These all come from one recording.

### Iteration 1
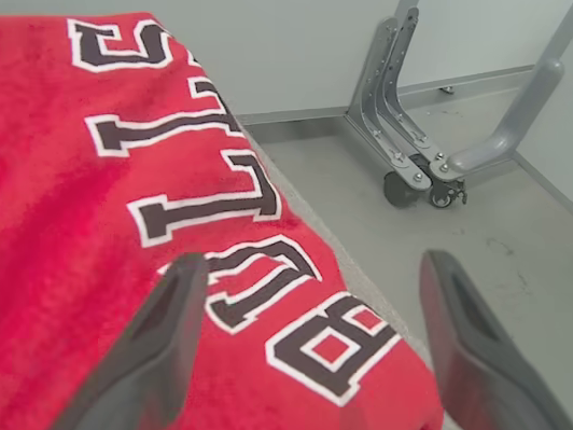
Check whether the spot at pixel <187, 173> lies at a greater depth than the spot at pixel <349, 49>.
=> No.

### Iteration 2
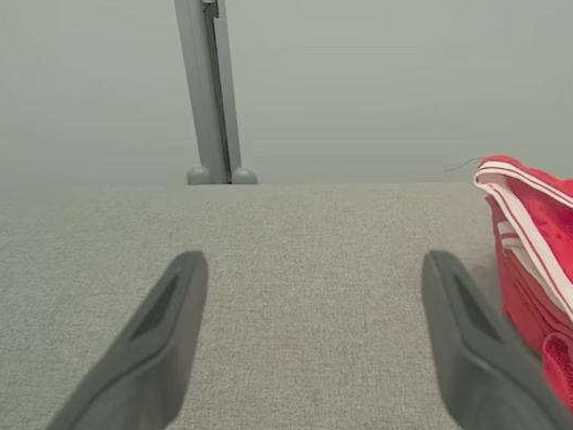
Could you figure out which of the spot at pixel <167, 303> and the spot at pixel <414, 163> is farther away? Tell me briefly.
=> That would be the spot at pixel <414, 163>.
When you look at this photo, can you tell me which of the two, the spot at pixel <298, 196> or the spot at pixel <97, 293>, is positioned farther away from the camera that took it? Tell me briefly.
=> It would be the spot at pixel <298, 196>.
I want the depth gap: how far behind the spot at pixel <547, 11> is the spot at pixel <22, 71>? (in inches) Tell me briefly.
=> 4.5 in, approximately.
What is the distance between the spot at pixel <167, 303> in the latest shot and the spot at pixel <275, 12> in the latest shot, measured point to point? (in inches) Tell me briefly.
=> I'd say 27.5 in.
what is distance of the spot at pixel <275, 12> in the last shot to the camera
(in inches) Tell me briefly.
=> Looks like 28.7 in.
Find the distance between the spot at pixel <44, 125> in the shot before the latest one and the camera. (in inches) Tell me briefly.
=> I'd say 5.8 in.
